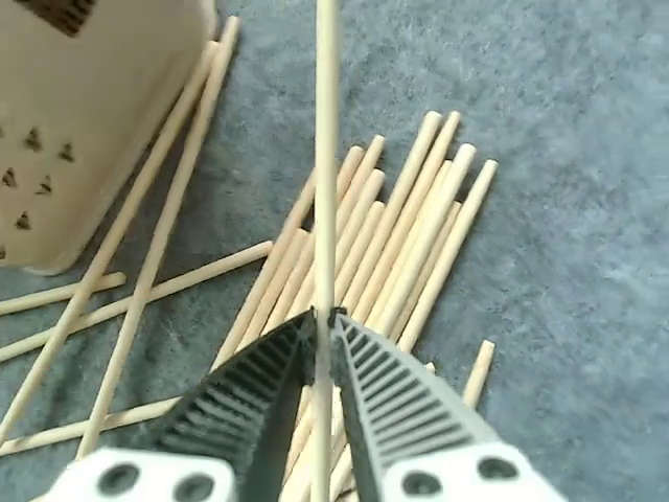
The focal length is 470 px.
**Along the viewing direction, how far away is point (115, 156)?
(1) 193 millimeters (2) 114 millimeters**
1

**Can you estimate how far point (389, 259) is from point (182, 336)?
(1) 146 millimeters (2) 231 millimeters (3) 92 millimeters (4) 367 millimeters**
3

**Could you check if point (389, 259) is closer to the camera than 400 millimeters?
(1) No (2) Yes**
2

**Quick one: depth of point (391, 91)?
(1) 95 millimeters (2) 368 millimeters (3) 187 millimeters (4) 48 millimeters**
3

**Check: point (47, 223) nearer than 260 millimeters to camera?
(1) Yes (2) No**
1

